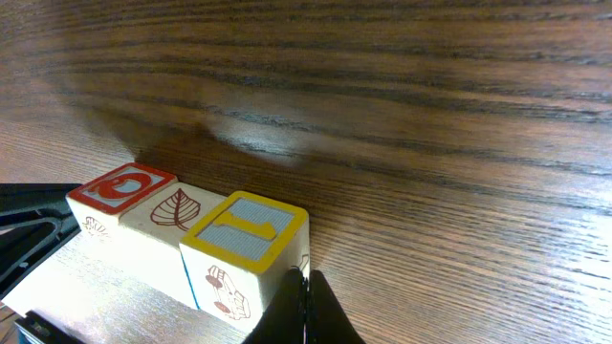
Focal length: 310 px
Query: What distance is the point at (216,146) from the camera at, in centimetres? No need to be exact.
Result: 11 cm
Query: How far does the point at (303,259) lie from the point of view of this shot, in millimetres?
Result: 102 mm
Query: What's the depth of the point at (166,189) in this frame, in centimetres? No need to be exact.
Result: 12 cm
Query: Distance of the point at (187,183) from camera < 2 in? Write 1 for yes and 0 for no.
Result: 0
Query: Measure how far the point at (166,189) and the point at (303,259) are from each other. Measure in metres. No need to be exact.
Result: 0.06 m
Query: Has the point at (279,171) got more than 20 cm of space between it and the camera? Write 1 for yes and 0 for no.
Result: 0
